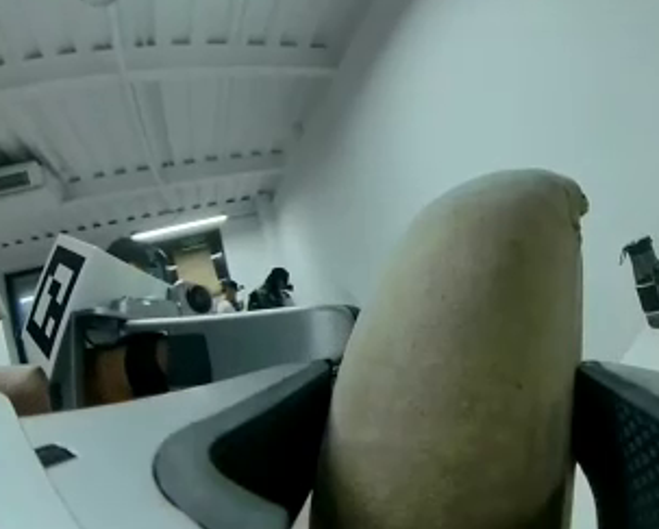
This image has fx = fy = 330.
**Camera-to-pixel (153,105) range? Reply in plain English.**
That's 248 centimetres.

**Tell me how far into the scene pixel (327,20) sits, measured from the camera. Reply in plain English.**
Roughly 192 centimetres from the viewpoint.

**In this image, which is closer: pixel (259,236) or pixel (379,199)? Reply in plain English.**
Pixel (379,199), it seems.

**From pixel (153,105), how far is pixel (379,199)? Reply in plain English.**
About 198 centimetres apart.

**Please tell me whether pixel (220,271) or pixel (610,308) is farther from the camera. Reply in plain English.**
I'd go with pixel (220,271).

**Estimate the camera's range to pixel (372,351). Reply in plain English.**
8 centimetres from the camera.

